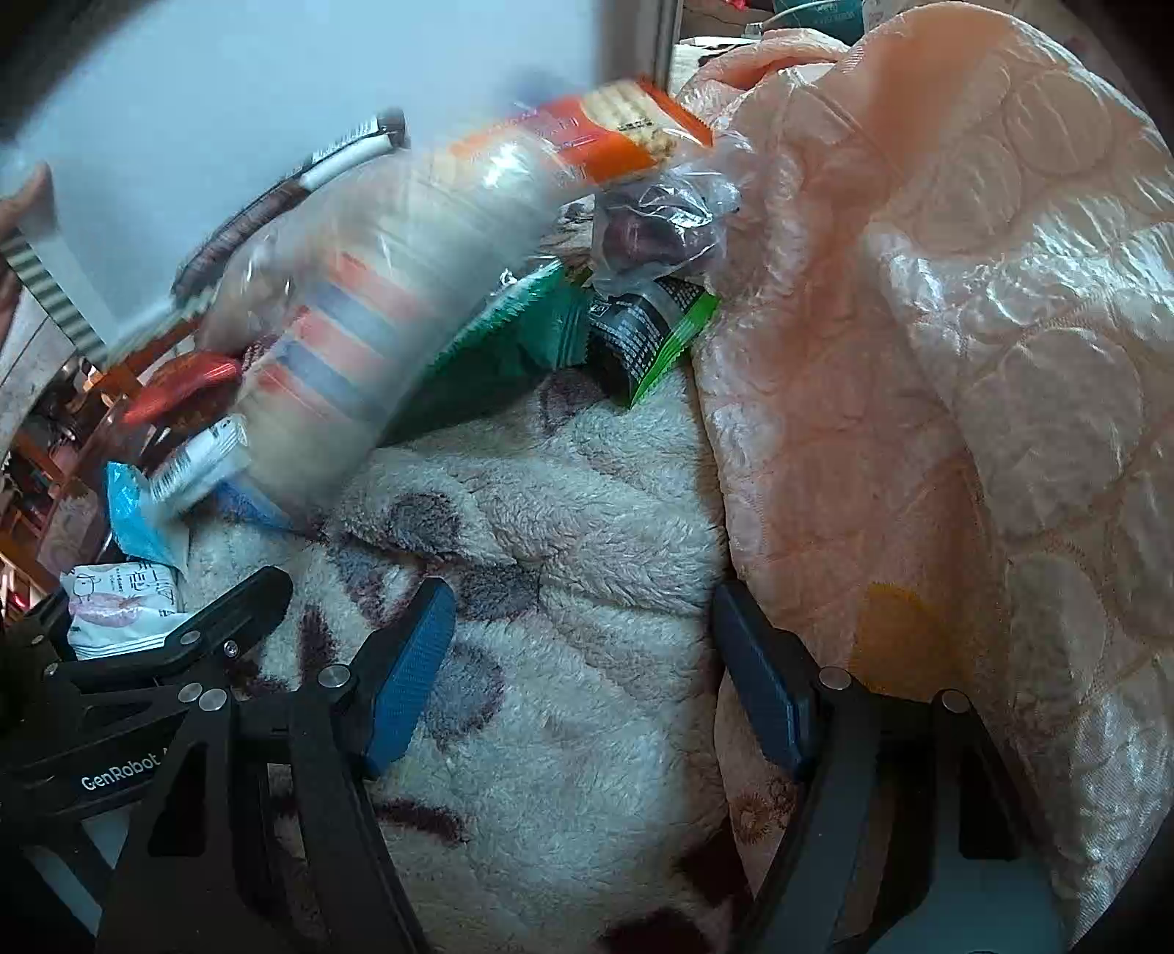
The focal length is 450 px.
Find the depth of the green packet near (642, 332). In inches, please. 5.9in.
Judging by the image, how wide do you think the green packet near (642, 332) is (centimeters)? 3.4cm.
